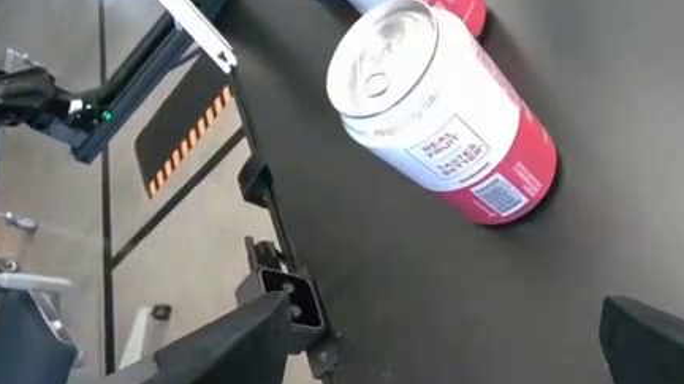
<question>the can located at (426, 101) less than 6 cm from the end effector fingertips</question>
<answer>No.</answer>
